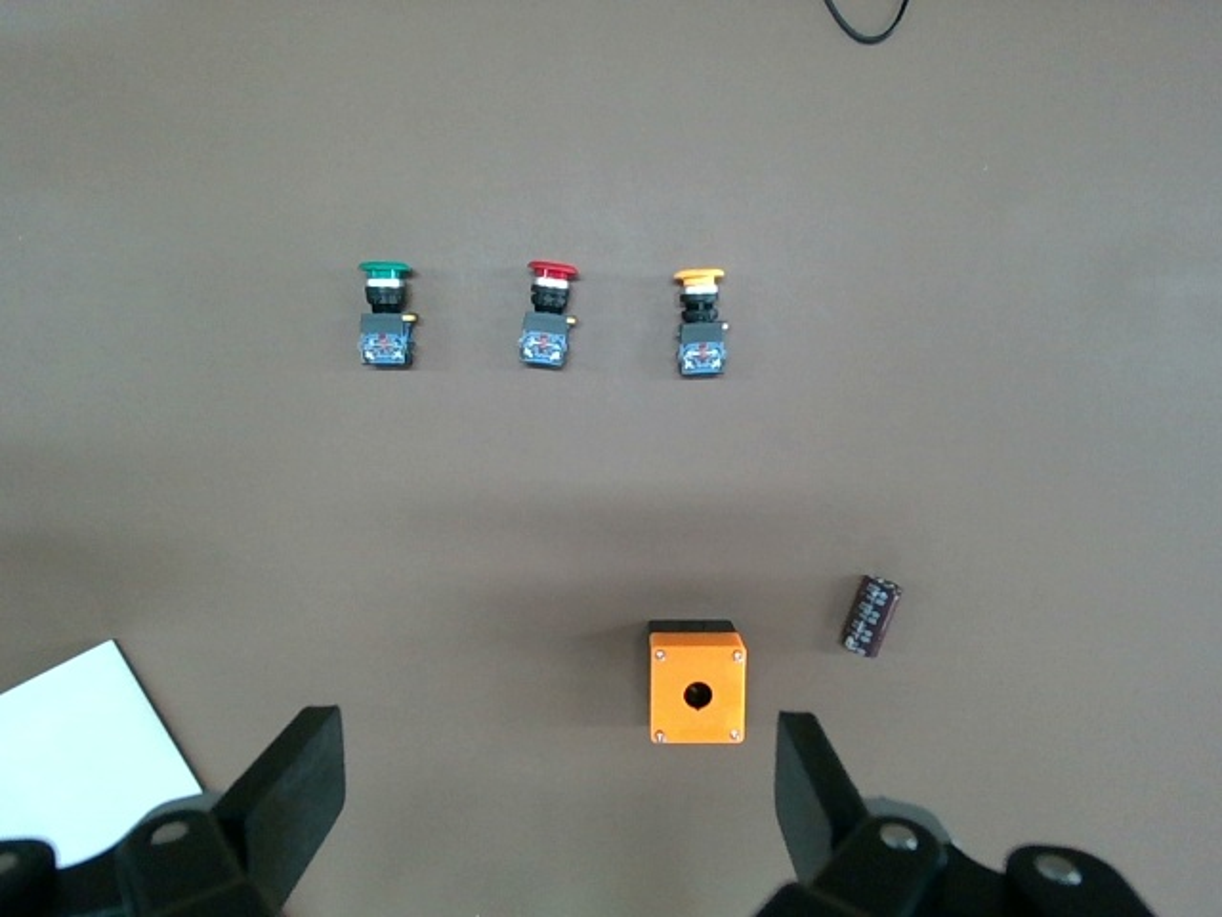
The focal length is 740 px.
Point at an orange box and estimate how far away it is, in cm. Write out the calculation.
Position in the image: (697, 658)
Edges: (697, 621), (697, 742)
Size in pixels = 742 - 621 = 121 px
True size ≈ 9.4 cm
Depth = focal length * true size / size in pixels = 740 * 9.4 / 121 = 57.5 cm
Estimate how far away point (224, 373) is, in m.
0.60
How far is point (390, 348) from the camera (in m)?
0.57
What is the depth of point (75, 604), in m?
0.62
